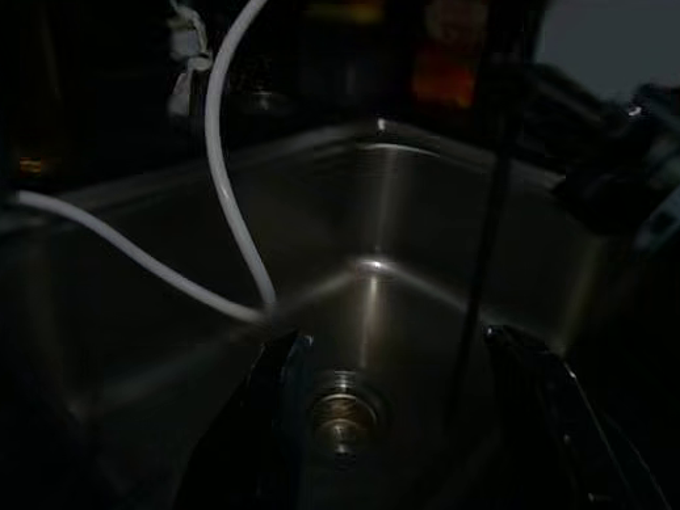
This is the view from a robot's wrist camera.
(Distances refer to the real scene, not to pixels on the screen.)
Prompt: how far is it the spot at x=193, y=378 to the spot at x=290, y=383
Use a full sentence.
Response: The spot at x=193, y=378 and the spot at x=290, y=383 sit about 0.473 m from each other.

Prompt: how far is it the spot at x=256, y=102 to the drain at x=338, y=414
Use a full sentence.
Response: The spot at x=256, y=102 and the drain at x=338, y=414 sit about 0.358 m from each other.

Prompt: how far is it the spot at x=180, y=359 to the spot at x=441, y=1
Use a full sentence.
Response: The spot at x=180, y=359 and the spot at x=441, y=1 sit about 0.535 m from each other.

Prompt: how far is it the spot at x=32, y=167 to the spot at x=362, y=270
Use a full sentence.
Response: The spot at x=32, y=167 and the spot at x=362, y=270 sit about 0.401 m from each other.

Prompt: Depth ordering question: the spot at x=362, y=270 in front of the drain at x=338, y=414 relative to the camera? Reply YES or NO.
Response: NO

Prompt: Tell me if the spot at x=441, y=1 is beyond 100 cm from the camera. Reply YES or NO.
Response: NO

